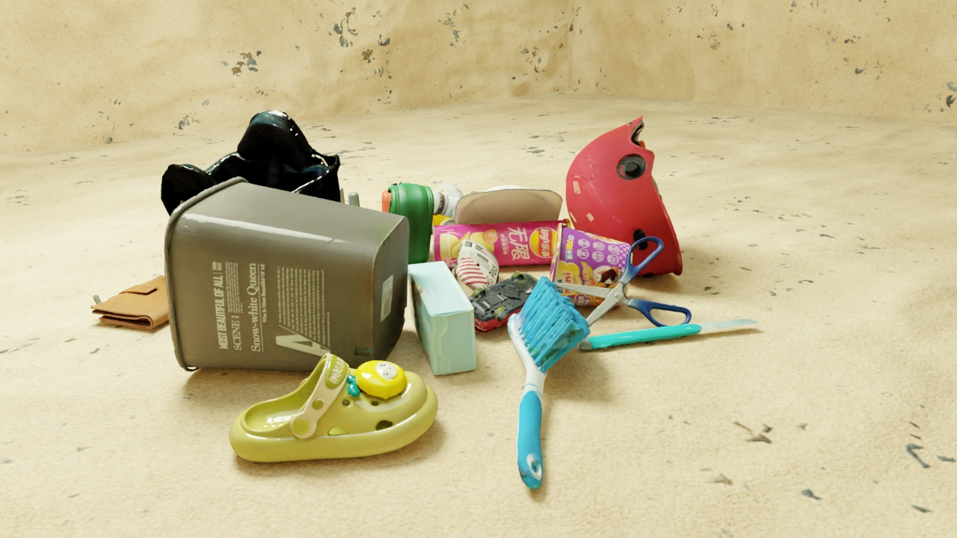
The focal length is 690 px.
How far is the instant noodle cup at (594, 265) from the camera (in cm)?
89.7
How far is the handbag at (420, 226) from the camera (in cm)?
108.8
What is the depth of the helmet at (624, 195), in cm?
100.6
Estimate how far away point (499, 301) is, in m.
0.84
